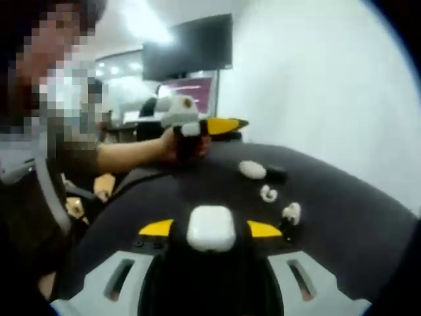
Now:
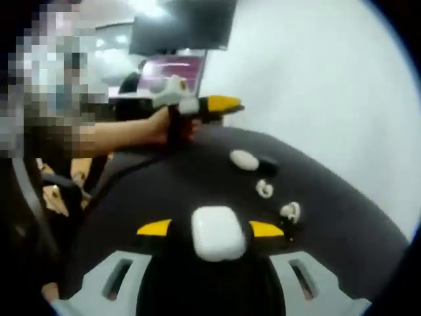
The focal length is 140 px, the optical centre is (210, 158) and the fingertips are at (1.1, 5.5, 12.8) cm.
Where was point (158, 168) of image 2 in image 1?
[169, 179]
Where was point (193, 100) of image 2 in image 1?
[196, 118]
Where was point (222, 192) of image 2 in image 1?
[227, 199]
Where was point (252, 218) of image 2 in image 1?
[251, 219]
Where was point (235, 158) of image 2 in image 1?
[243, 168]
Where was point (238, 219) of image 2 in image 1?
[232, 215]
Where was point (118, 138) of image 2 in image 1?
[133, 156]
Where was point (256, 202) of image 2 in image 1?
[262, 209]
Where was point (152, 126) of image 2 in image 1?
[161, 144]
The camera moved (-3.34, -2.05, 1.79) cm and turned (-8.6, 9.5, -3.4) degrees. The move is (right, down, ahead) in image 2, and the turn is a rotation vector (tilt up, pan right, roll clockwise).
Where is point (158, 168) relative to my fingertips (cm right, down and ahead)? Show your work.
Match in image 1: (169, 179)
Lens distortion: small
Without the rotation = (169, 179) rotated by (8.6, -9.5, 3.4) degrees = (142, 155)
Shift in x = 142 - 158 = -16 px
Pixels from centre = 142 - 210 = -68 px
Depth = (focal length × move right - pixels from centre × move ahead) / shift = (140 × (-3.34) - (-68) × 1.79) / (-16) = (-467.6 - (-121.72)) / (-16) = -345.88 / (-16) = 21.6 cm
Right of the camera ≈ -8.5 cm
Down from the camera ≈ 1.5 cm
From the fingertips = (right, down, depth) - fingertips = (-8.5, 1.5, 21.6) - (1.1, 5.5, 12.8) = (-9.6, -4.0, 8.8) cm
Between the fingers? no
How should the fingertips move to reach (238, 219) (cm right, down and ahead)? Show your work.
Match in image 1: (232, 215)
Lens distortion: small
Without the rotation = (232, 215) rotated by (8.6, -9.5, 3.4) degrees = (205, 192)
Shift in x = 205 - 238 = -33 px
Pixels from centre = 205 - 210 = -5 px
Depth = (focal length × move right - pixels from centre × move ahead) / shift = (140 × (-3.34) - (-5) × 1.79) / (-33) = (-467.6 - (-8.95)) / (-33) = -458.65 / (-33) = 13.9 cm
Right of the camera ≈ 3.0 cm
Down from the camera ≈ 6.5 cm
From the fingertips = (right, down, depth) - fingertips = (3.0, 6.5, 13.9) - (1.1, 5.5, 12.8) = (1.9, 1.0, 1.1) cm
Between the fingers? maybe
